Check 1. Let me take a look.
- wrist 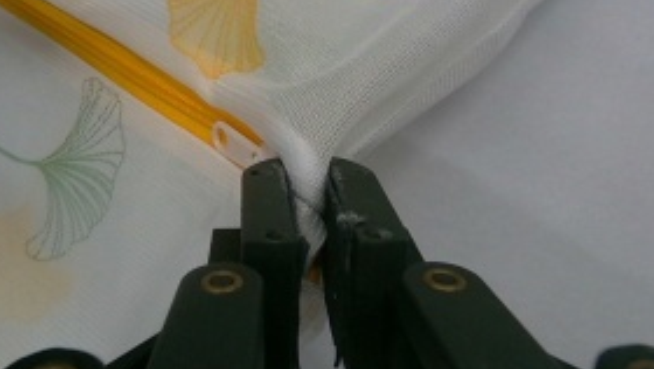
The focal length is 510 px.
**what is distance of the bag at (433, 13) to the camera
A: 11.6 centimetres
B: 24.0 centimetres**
A

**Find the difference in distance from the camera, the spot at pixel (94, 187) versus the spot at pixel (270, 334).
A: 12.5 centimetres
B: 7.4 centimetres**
B

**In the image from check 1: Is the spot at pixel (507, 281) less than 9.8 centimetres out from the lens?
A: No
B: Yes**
A

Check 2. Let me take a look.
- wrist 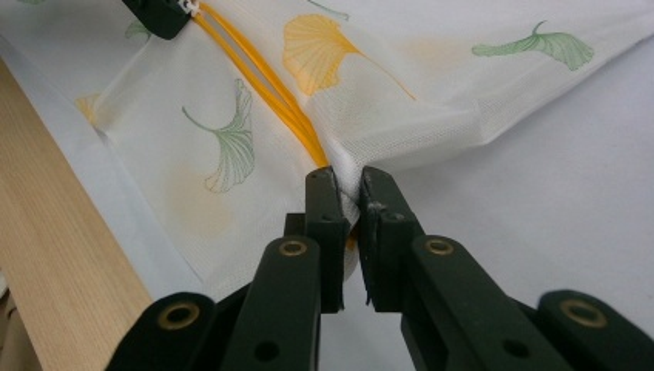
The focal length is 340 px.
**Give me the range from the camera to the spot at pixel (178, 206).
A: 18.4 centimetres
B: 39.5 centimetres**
A

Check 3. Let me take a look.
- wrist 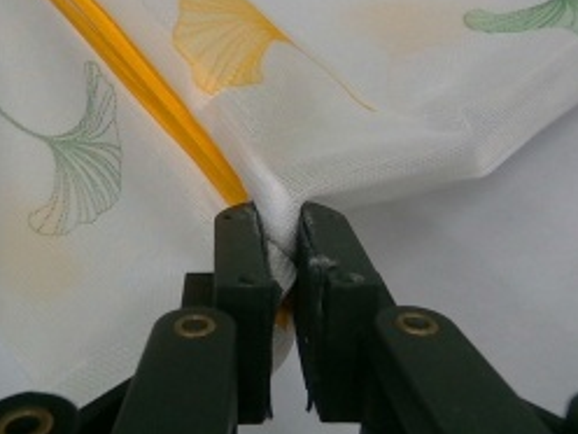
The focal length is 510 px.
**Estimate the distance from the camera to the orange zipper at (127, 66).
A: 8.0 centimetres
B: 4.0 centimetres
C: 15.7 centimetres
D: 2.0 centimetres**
C

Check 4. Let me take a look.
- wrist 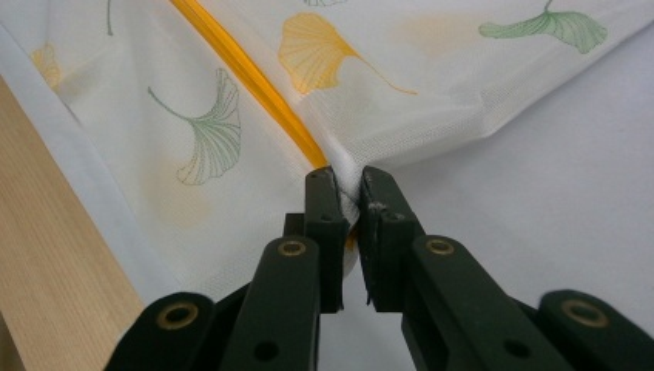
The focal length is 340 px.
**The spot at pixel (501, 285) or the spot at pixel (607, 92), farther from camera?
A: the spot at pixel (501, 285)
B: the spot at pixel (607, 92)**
B

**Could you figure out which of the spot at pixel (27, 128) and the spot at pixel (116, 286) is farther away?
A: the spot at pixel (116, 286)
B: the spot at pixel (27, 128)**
B

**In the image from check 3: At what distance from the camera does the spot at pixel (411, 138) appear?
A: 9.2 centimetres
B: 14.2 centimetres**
B

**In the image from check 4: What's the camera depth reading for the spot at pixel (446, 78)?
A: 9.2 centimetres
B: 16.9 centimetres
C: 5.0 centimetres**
B

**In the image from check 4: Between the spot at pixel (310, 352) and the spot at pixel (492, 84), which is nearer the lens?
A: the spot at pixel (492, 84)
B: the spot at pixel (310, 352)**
B

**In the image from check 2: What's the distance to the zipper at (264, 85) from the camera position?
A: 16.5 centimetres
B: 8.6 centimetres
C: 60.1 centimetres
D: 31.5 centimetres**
A

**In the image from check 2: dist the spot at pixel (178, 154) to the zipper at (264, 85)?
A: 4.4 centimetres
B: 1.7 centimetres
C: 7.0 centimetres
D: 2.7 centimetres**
C

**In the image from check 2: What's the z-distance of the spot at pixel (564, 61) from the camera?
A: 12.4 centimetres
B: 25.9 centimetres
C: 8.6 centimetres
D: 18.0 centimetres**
D

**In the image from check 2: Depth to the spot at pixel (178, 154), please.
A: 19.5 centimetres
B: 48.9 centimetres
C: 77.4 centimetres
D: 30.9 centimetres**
A

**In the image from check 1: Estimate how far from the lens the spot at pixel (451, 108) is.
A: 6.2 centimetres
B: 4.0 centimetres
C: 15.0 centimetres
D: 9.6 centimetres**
C

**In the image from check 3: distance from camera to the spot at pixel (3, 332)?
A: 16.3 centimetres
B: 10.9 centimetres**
A

